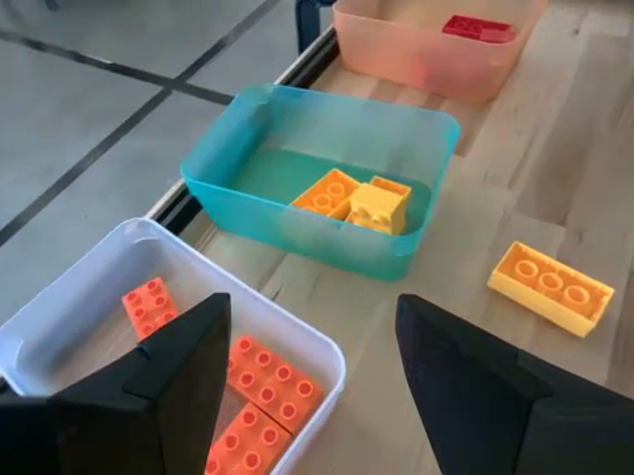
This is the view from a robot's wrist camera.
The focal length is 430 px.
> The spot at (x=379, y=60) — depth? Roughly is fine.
46 cm
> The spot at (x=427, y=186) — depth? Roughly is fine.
38 cm
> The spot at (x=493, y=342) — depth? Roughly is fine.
8 cm
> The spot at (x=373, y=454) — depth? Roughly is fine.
25 cm
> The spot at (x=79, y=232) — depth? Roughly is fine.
151 cm
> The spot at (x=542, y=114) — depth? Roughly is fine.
42 cm
